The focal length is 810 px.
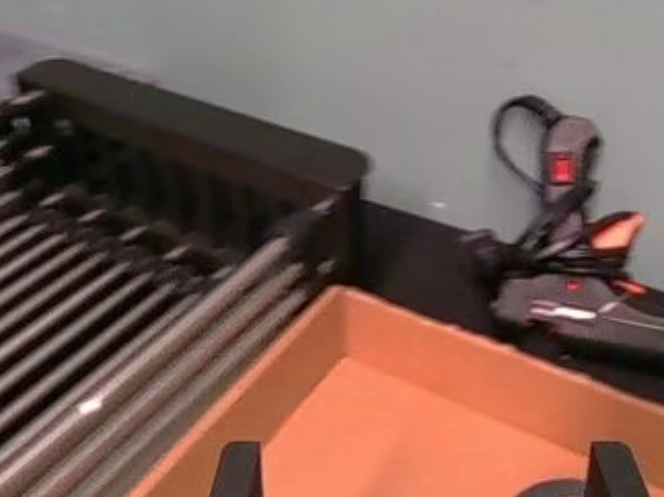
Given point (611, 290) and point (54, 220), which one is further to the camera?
point (54, 220)

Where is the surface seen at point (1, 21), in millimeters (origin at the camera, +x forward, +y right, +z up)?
(606, -241, 167)

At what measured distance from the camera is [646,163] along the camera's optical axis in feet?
1.215

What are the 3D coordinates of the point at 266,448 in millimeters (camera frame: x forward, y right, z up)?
(337, -26, -82)

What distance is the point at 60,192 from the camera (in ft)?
1.549

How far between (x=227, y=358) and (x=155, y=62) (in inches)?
11.08

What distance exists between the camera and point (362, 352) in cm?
37.0

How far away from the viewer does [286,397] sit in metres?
0.341

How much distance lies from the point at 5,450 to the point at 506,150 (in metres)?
0.264

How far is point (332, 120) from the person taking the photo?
18.51 inches

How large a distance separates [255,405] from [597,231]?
6.65 inches

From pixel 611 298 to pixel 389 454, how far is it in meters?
0.121

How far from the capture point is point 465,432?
1.110ft

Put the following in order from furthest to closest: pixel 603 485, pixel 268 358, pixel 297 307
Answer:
pixel 297 307, pixel 268 358, pixel 603 485

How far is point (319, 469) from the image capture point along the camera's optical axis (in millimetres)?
328

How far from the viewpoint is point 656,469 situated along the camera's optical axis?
307mm

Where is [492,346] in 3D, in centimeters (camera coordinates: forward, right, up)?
(32.5, 6.5, -4.0)

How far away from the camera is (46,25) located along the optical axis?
0.577 meters

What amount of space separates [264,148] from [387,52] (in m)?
0.100

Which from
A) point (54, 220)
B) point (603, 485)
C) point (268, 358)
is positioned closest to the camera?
point (603, 485)

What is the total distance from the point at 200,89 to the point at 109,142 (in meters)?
0.111

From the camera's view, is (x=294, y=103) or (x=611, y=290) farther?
(x=294, y=103)

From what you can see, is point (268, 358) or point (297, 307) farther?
point (297, 307)
